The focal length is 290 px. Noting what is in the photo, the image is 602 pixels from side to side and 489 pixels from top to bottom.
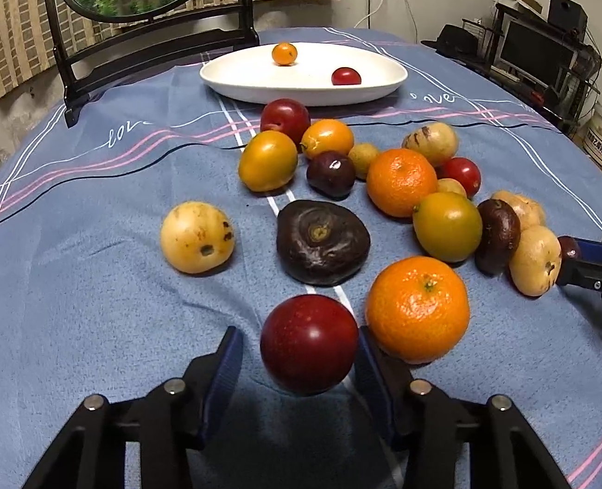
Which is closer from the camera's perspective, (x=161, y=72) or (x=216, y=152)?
(x=216, y=152)

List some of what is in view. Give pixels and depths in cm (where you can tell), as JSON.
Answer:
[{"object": "red plum", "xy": [308, 343], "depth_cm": 9.0}, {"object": "white oval dish", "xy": [246, 79]}, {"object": "wrinkled dark fruit", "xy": [321, 241], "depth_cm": 13.3}, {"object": "small orange fruit", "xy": [284, 54], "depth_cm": 34.6}]

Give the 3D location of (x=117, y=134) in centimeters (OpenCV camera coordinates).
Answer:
(-19.7, -12.2, 24.5)

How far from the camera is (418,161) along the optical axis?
0.522 ft

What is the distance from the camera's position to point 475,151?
22.9 centimetres

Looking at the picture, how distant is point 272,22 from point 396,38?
61.9cm

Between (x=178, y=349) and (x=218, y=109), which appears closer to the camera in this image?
(x=178, y=349)

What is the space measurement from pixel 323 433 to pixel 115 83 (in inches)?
24.32

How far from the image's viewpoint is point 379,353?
9.0 cm

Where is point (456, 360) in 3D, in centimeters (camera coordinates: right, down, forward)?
(7.4, 5.4, 11.3)

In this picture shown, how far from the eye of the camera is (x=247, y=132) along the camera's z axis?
0.770 ft

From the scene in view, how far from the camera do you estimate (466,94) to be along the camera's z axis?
1.080ft

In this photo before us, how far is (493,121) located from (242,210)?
335 millimetres

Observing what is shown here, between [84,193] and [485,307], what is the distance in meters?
0.299

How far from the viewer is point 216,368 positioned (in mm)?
82

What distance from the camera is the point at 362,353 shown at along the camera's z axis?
0.312 feet

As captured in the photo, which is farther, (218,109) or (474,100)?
(474,100)

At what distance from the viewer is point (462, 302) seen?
99 millimetres
